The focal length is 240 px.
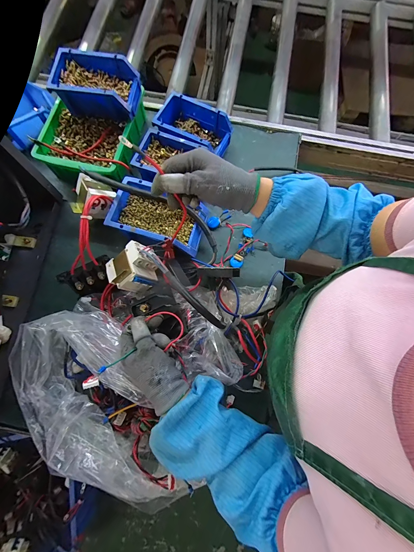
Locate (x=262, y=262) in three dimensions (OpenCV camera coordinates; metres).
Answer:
(0.122, -0.030, 0.539)

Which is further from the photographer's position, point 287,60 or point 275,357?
point 287,60

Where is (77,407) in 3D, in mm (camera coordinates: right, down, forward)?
(-215, 219, 403)

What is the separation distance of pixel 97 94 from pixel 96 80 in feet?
0.246

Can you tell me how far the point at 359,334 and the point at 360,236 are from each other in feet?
0.564

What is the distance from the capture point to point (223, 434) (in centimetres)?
30.3

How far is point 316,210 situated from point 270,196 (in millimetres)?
64

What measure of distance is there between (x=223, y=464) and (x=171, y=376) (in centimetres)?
12.2

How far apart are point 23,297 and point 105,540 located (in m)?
1.136

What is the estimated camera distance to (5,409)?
45.0cm

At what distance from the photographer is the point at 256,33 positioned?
1.561 meters

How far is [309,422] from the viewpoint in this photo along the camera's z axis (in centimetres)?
21.5

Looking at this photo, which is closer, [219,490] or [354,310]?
[354,310]

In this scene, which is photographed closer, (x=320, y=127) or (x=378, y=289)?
(x=378, y=289)

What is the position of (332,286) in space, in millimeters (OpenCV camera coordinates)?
(137, 11, 264)

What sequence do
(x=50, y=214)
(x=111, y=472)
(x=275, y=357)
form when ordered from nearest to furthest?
(x=275, y=357)
(x=111, y=472)
(x=50, y=214)

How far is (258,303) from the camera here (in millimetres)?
460

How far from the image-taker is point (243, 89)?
155.3 cm

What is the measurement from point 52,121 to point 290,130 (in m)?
0.570

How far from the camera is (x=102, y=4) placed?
73.5cm

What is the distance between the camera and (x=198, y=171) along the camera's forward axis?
1.025ft

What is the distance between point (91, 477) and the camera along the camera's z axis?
14.02 inches

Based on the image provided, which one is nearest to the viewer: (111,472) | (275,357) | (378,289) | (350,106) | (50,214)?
(378,289)
